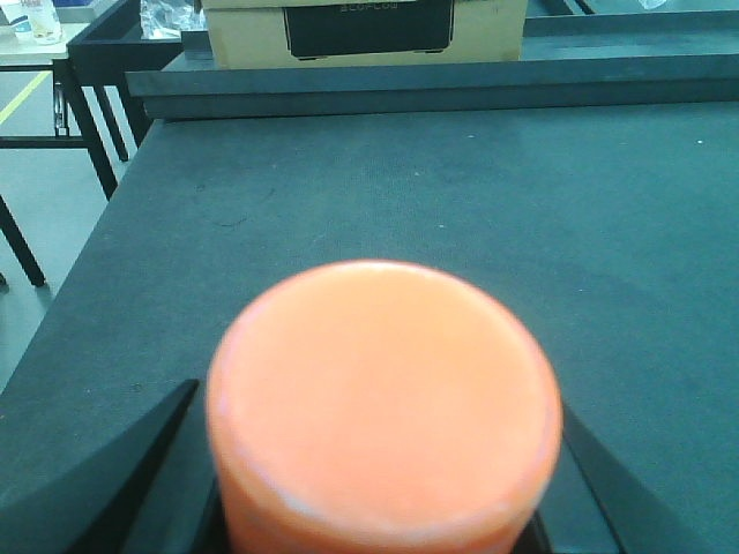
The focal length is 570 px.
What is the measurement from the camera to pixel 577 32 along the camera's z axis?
1.051 m

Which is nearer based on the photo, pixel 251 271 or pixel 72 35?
pixel 251 271

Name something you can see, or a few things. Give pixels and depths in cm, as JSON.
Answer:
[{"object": "fat orange cylinder", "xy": [382, 382], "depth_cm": 7.9}]

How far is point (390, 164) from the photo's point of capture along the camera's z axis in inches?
31.03

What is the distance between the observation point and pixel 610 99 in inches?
34.71

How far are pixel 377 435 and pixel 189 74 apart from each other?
2.856 feet

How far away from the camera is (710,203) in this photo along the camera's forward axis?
694mm

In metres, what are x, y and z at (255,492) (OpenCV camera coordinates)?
(-0.012, 0.029, 0.068)

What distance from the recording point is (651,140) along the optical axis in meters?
0.809

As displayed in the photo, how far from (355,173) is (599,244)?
0.319m

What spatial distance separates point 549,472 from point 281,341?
4.0 centimetres

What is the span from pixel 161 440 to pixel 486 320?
0.178ft

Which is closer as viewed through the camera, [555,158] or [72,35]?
[555,158]

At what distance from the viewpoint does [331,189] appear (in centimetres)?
74.8

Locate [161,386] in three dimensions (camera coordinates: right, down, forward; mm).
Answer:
(-179, 123, 522)

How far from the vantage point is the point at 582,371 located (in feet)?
1.693

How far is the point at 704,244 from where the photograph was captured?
640mm
